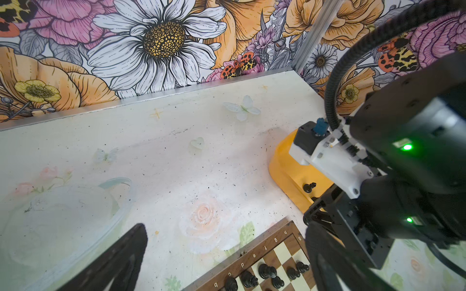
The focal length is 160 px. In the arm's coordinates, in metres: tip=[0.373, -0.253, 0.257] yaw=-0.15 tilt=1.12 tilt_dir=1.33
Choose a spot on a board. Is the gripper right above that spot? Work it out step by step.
Board: at (277, 250)
Going straight down, the gripper lands at: (199, 260)
Error right in the picture ≈ 0.141 m
Error up in the picture ≈ 0.013 m
Picture right, in the arm's axes = (cos(yaw), sin(yaw)) = (cos(-0.15), sin(-0.15)) = (0.989, -0.149)
Picture up, in the arm's axes = (-sin(yaw), cos(yaw)) = (0.149, 0.989)
Move = error right × picture right + error up × picture up = 0.141 × (0.989, -0.149) + 0.013 × (0.149, 0.989) = (0.141, -0.008) m
Target = tip + move = (0.373, -0.253) + (0.141, -0.008) = (0.514, -0.261) m
Distance to move = √(0.141² + (-0.008)²) = 0.141 m
Lined up (within 0.02 m)? 0.141 ≥ 0.02, so no
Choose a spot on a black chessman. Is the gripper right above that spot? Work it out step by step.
Black chessman: at (267, 272)
Going straight down, the gripper lands at: (199, 260)
Error right in the picture ≈ 0.106 m
Error up in the picture ≈ -0.016 m
Picture right, in the arm's axes = (cos(yaw), sin(yaw)) = (cos(-0.15), sin(-0.15)) = (0.989, -0.149)
Picture up, in the arm's axes = (-sin(yaw), cos(yaw)) = (0.149, 0.989)
Move = error right × picture right + error up × picture up = 0.106 × (0.989, -0.149) + (-0.016) × (0.149, 0.989) = (0.102, -0.032) m
Target = tip + move = (0.373, -0.253) + (0.102, -0.032) = (0.475, -0.285) m
Distance to move = √(0.102² + (-0.032)²) = 0.107 m
Lined up (within 0.02 m)? 0.107 ≥ 0.02, so no
